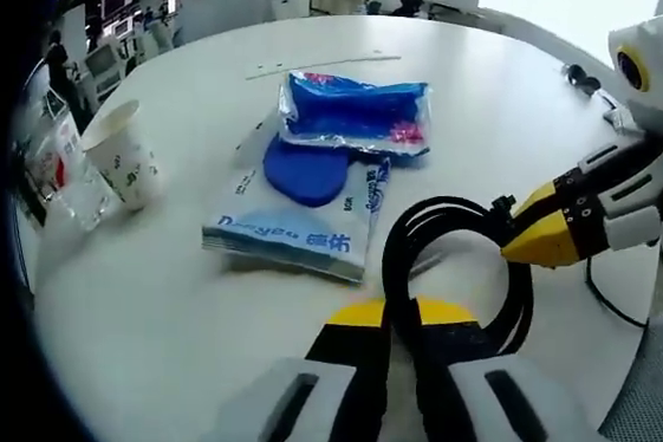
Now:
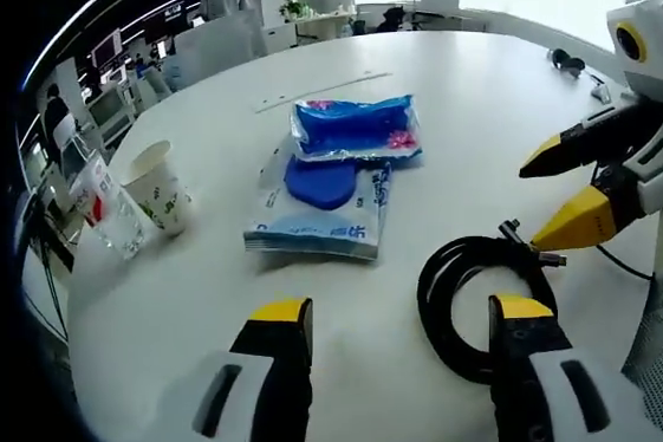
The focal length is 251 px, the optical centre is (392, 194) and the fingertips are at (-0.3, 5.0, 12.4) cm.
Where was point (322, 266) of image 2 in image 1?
[294, 279]
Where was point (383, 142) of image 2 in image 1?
[385, 133]
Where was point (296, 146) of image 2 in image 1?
[281, 123]
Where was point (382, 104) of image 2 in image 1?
[390, 88]
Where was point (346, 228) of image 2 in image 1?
[328, 236]
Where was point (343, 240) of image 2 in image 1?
[320, 254]
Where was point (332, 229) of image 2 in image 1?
[310, 235]
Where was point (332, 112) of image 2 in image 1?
[331, 89]
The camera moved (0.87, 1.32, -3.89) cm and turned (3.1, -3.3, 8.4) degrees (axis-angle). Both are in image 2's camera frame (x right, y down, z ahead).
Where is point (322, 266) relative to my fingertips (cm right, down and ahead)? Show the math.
In image 1: (294, 279)
Lens distortion: too large to triangulate
Depth by eye ≈ 17.9 cm
Right of the camera ≈ -5.3 cm
Down from the camera ≈ 5.5 cm
From the fingertips = (right, down, depth) − fingertips = (-5.3, 5.5, 17.9) − (-0.3, 5.0, 12.4) = (-5.0, 0.5, 5.5) cm
If I closed now, would that point be between the fingertips? no
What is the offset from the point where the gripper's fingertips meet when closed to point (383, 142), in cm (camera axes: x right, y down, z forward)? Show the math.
In image 1: (385, 133)
Lens distortion: small
With the camera's turn undone = (385, 133) rotated by (-3.1, 3.3, -8.4) degrees = (392, 148)
Shift in x = 392 − 383 = 9 px, too small to triangulate
Depth by eye ≈ 26.6 cm
Right of the camera = (x − centre x) × depth ÷ focal length = (383 − 392) × 26.6 ÷ 251 = -1.0 cm
Down from the camera = (y − centre y) × depth ÷ focal length = (142 − 194) × 26.6 ÷ 251 = -5.5 cm
From the fingertips = (right, down, depth) − fingertips = (-1.0, -5.5, 26.6) − (-0.3, 5.0, 12.4) = (-0.7, -10.5, 14.2) cm
If I closed now, would that point be between the fingertips? no
